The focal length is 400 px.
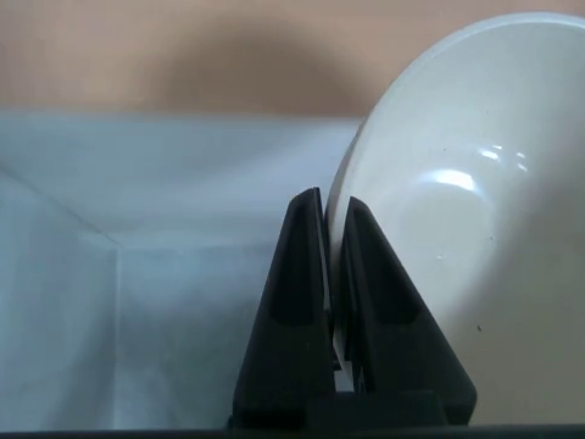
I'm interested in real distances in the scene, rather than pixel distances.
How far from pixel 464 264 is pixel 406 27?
0.14 meters

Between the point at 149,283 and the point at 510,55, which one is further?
the point at 149,283

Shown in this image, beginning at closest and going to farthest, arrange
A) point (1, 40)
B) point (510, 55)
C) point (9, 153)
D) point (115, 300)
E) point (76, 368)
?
point (510, 55), point (1, 40), point (9, 153), point (76, 368), point (115, 300)

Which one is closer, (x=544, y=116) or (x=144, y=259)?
(x=544, y=116)

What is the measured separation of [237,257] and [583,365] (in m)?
0.84

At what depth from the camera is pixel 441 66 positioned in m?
0.12

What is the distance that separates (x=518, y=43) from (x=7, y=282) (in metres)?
0.43

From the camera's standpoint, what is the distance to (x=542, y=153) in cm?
15.2

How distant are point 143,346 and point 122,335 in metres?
0.05

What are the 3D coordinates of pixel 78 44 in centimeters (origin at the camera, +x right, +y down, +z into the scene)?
(-9.4, -7.7, 17.5)

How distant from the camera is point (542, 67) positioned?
0.417ft

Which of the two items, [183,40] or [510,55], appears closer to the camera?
[510,55]

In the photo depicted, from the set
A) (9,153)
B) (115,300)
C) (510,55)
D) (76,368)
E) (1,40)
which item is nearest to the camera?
(510,55)

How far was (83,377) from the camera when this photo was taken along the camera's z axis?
0.66m

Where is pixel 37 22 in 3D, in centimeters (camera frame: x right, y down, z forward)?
(-11.1, -8.6, 17.4)

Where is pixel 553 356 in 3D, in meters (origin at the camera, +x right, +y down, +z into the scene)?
(0.097, 0.051, 0.143)

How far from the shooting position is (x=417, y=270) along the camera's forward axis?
15.4 cm

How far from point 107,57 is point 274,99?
0.08 meters

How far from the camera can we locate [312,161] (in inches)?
11.73

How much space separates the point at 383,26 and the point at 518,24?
0.12 meters

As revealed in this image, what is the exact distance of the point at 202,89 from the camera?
183 millimetres

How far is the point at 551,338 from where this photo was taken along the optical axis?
0.483 feet

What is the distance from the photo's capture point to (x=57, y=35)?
174mm
